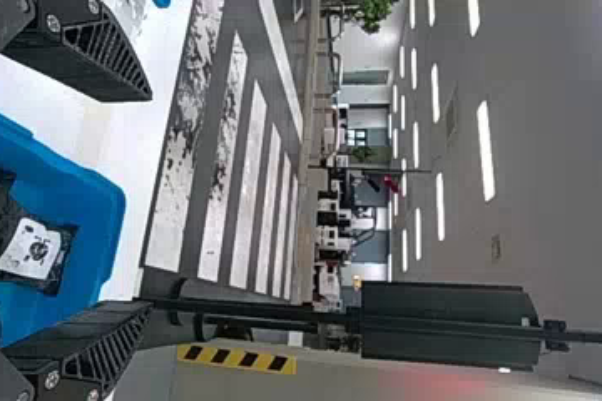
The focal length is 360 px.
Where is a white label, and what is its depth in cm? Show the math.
Pixel: (30, 254)
Edges: (19, 274), (42, 228)
Apparent size = √((42 − 19)² + (274 − 228)²) = 51 px
Physical size ≈ 5.1 cm
Distance = focal length × physical size ÷ apparent size = 360 × 5.1 ÷ 51 = 36.0 cm
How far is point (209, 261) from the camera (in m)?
2.928
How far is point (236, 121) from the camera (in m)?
3.437
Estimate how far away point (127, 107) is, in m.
0.617
